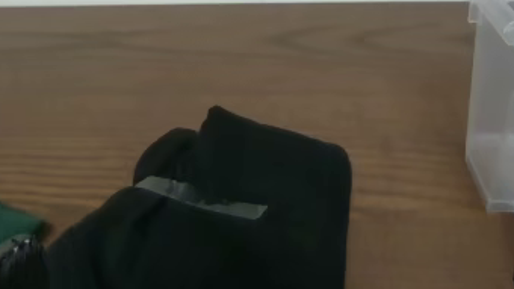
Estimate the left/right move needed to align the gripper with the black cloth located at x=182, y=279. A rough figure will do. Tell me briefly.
Measured left/right from the fingertips, the black cloth located at x=182, y=279 sits 4 cm left.
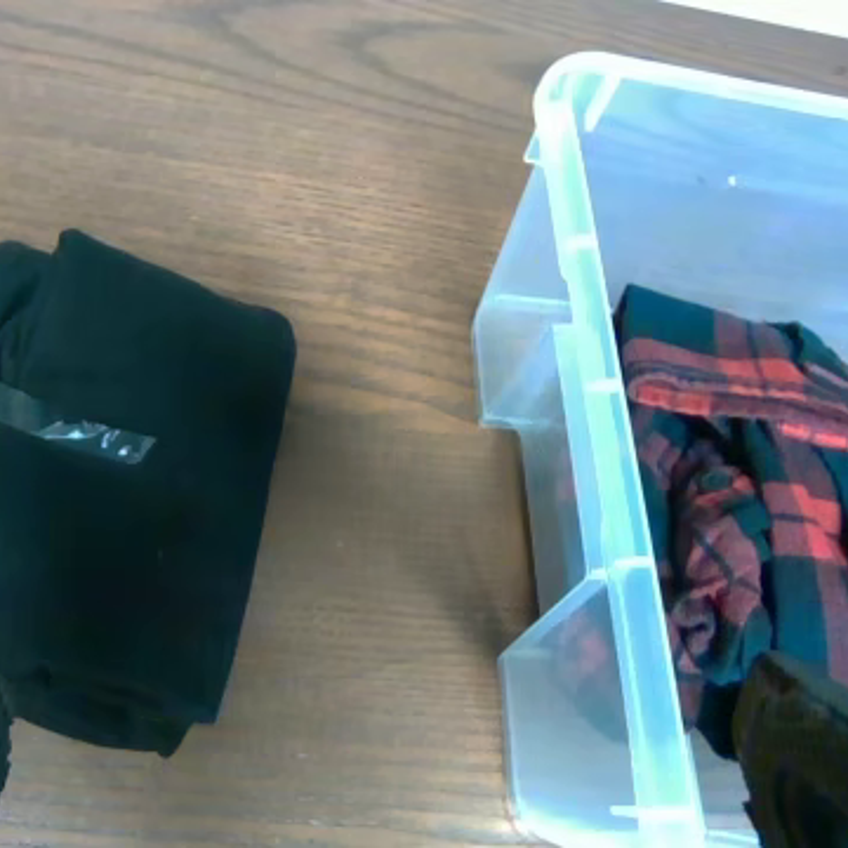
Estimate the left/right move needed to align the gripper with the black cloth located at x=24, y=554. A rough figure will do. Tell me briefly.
Measured left/right from the fingertips, the black cloth located at x=24, y=554 sits 11 cm left.
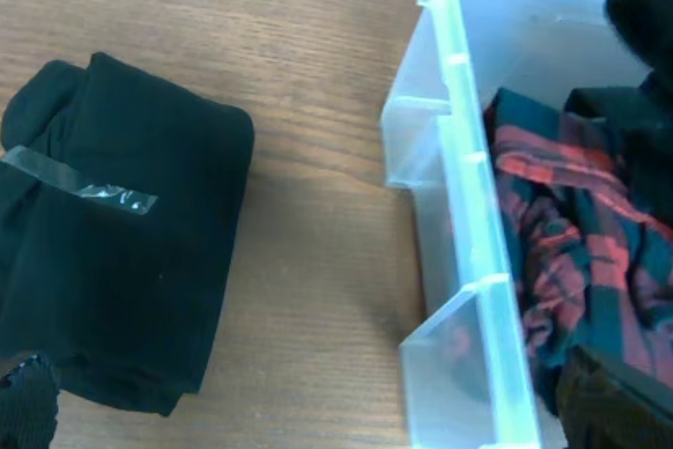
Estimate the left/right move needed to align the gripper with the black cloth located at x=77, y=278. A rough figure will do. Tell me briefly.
Measured left/right from the fingertips, the black cloth located at x=77, y=278 sits 10 cm left.
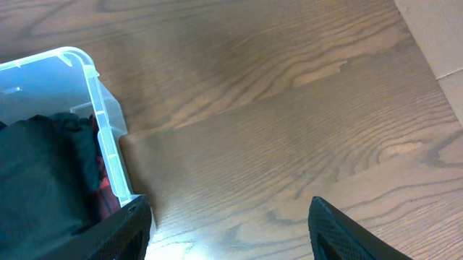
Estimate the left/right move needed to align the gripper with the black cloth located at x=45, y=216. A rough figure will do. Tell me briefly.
Measured left/right from the fingertips, the black cloth located at x=45, y=216 sits 20 cm left.
